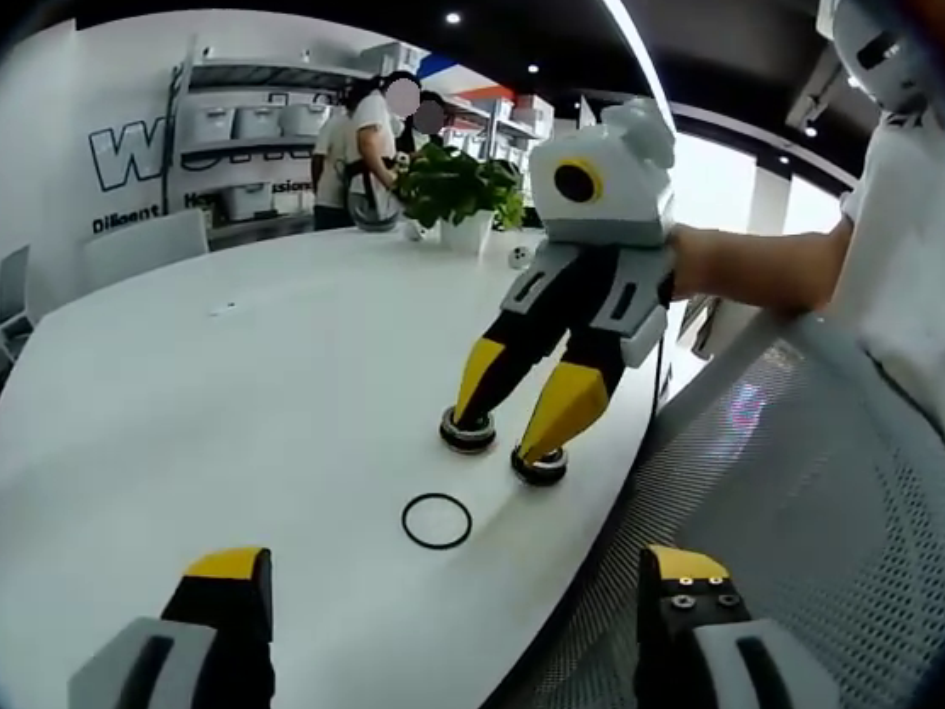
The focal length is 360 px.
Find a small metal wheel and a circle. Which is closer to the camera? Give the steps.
Small metal wheel: pixel (468, 442), depth ≈ 26.8 cm
Circle: pixel (442, 521), depth ≈ 21.8 cm
Compare the depths: 21.8 < 26.8
Answer: circle
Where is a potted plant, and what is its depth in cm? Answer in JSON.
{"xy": [449, 189], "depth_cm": 81.8}
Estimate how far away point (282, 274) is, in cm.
64.1
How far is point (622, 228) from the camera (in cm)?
16.1
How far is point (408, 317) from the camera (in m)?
0.495
